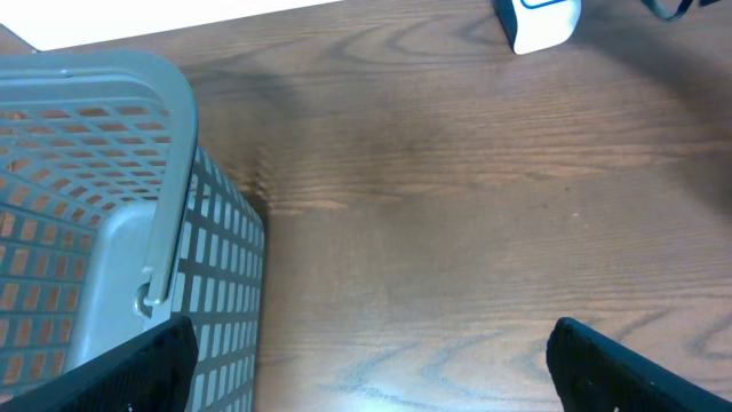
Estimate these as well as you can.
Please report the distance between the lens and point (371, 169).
Approx. 517 mm.
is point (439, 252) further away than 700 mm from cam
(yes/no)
No.
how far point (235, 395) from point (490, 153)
Approx. 418 mm.
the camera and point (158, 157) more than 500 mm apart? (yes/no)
No.
